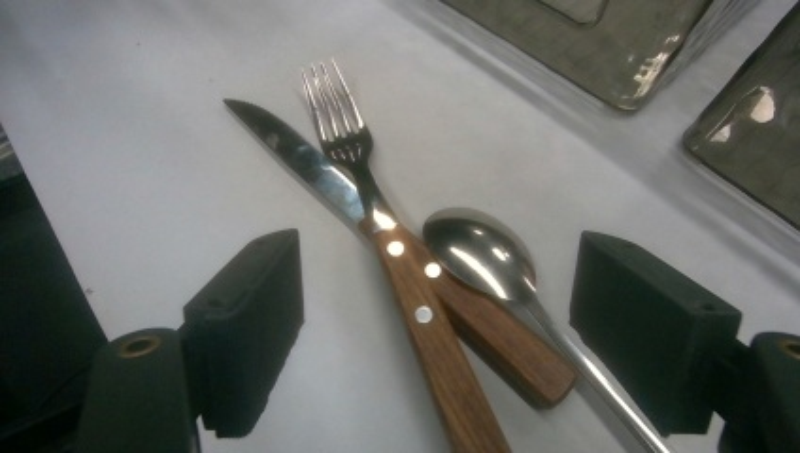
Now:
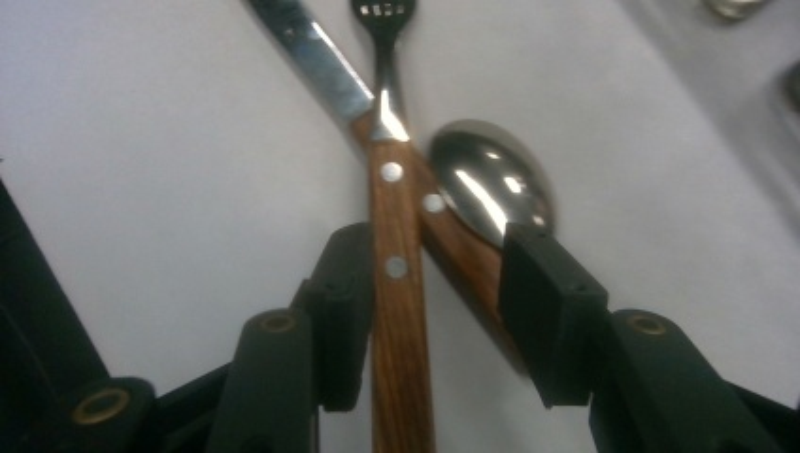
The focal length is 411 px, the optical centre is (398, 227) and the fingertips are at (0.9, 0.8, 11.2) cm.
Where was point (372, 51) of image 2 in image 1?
[353, 178]
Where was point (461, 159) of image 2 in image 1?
[451, 239]
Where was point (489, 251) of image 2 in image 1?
[489, 303]
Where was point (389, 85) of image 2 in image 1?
[373, 195]
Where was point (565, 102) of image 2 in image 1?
[523, 186]
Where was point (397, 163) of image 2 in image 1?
[398, 241]
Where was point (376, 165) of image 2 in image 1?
[382, 247]
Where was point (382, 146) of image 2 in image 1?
[382, 233]
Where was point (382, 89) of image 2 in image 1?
[369, 198]
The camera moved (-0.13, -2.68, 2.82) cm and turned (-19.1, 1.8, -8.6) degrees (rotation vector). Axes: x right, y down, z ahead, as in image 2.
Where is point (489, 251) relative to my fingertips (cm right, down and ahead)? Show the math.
In image 1: (489, 303)
Lens distortion: small
Without the rotation = (489, 303) rotated by (19.1, -1.8, 8.6) degrees = (473, 177)
Disparity in y = 177 - 251 = -74 px
Pixels from centre = 177 - 227 = -50 px
Depth = (focal length * move down - pixels from centre * move ahead) / disparity = (411 * (-2.68) - (-50) * 2.82) / (-74) = (-1101.48 - (-141)) / (-74) = -960.48 / (-74) = 13.0 cm
Right of the camera = (x - centre x) * depth / focal length = (489 - 398) * 13.0 / 411 = 2.9 cm
Down from the camera = (y - centre y) * depth / focal length = (251 - 227) * 13.0 / 411 = 0.8 cm
Offset = (right, down, depth) - fingertips = (2.9, 0.8, 13.0) - (0.9, 0.8, 11.2) = (2.0, 0.0, 1.8) cm
Is that point where the fingertips would close? no
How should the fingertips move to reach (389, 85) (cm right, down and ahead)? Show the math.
In image 1: (373, 195)
Lens distortion: small
Without the rotation = (373, 195) rotated by (19.1, -1.8, 8.6) degrees = (374, 43)
Disparity in y = 43 - 85 = -42 px
Pixels from centre = 43 - 227 = -184 px
Depth = (focal length * move down - pixels from centre * move ahead) / disparity = (411 * (-2.68) - (-184) * 2.82) / (-42) = (-1101.48 - (-518.88)) / (-42) = -582.6 / (-42) = 13.9 cm
Right of the camera = (x - centre x) * depth / focal length = (389 - 398) * 13.9 / 411 = -0.3 cm
Down from the camera = (y - centre y) * depth / focal length = (85 - 227) * 13.9 / 411 = -4.8 cm
Offset = (right, down, depth) - fingertips = (-0.3, -4.8, 13.9) - (0.9, 0.8, 11.2) = (-1.2, -5.6, 2.7) cm
Is that point where the fingertips would close? no
